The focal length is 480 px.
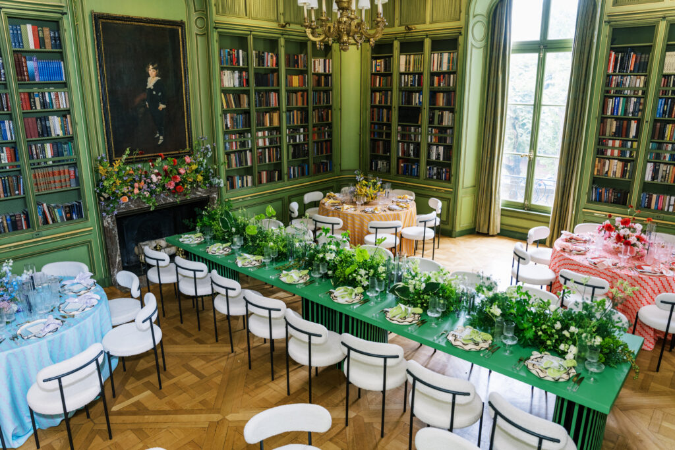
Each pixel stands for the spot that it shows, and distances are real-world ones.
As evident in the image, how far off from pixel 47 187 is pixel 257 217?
2679 millimetres

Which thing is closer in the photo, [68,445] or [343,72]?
[68,445]

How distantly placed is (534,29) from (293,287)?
21.3 ft

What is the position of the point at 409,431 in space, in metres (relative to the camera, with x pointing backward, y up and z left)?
(-3.71, -1.58, -0.55)

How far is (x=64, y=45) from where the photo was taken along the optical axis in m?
5.82

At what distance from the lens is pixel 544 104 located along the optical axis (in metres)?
8.25

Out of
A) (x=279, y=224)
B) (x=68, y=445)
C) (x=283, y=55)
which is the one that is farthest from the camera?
(x=283, y=55)

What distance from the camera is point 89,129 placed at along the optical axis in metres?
6.24

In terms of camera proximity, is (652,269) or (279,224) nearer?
(652,269)

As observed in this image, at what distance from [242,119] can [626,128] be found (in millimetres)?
5967

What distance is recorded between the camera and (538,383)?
318 cm

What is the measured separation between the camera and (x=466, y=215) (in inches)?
357

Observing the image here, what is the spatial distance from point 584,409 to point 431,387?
1.01m

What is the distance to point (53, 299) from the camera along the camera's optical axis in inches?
175

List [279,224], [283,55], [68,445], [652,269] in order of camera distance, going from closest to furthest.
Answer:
1. [68,445]
2. [652,269]
3. [279,224]
4. [283,55]

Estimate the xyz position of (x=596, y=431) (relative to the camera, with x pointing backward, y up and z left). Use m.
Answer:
(-3.19, -1.36, -1.71)

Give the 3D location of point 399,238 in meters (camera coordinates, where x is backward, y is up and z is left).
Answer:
(-7.24, -0.20, -0.92)

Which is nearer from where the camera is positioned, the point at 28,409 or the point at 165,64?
the point at 28,409

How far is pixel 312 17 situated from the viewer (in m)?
5.06

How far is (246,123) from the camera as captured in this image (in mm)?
8219

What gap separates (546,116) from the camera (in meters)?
8.27

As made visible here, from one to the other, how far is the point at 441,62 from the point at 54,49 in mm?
6018

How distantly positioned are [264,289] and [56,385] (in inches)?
126
